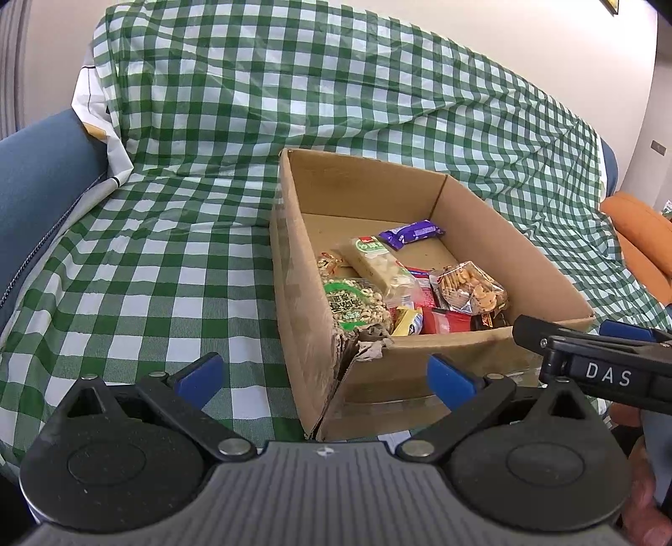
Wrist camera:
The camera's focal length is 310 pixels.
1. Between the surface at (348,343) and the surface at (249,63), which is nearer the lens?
The surface at (348,343) is closest.
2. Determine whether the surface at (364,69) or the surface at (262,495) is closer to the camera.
The nearer one is the surface at (262,495).
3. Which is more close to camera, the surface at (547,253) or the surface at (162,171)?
Closer: the surface at (162,171)
